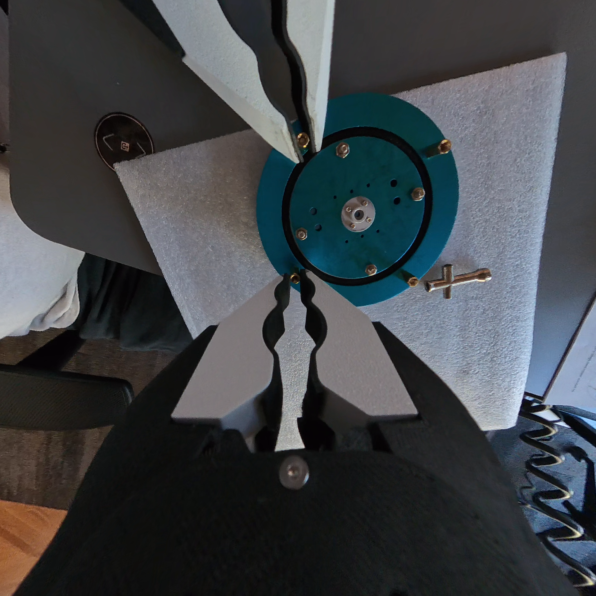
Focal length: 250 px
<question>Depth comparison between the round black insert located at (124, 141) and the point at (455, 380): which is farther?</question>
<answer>It would be the point at (455, 380).</answer>
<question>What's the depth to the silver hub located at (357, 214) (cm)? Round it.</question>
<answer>Its depth is about 15 centimeters.</answer>
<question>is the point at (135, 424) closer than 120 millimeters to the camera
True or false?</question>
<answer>true</answer>
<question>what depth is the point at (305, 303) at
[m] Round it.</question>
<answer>About 0.12 meters.</answer>
